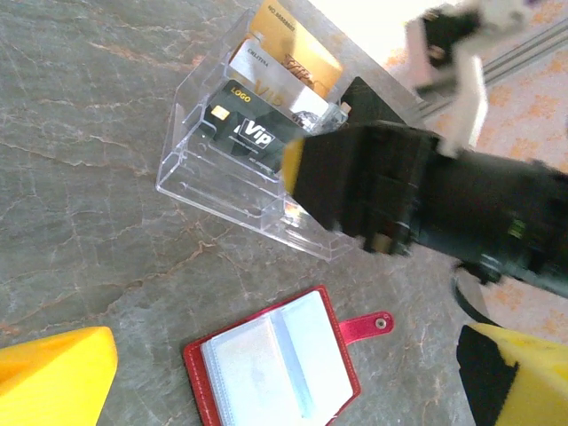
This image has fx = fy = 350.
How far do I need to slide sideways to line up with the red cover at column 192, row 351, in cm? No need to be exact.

6 cm left

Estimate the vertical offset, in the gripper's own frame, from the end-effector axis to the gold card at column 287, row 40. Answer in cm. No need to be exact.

8 cm up

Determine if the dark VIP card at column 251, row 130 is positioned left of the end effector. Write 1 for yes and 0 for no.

1

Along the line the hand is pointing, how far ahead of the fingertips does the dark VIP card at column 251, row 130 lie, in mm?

Roughly 201 mm

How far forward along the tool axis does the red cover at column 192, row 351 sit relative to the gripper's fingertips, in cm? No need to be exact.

Roughly 9 cm

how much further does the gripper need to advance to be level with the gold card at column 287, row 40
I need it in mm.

Roughly 207 mm

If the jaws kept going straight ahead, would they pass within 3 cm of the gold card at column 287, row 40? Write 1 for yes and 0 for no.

0

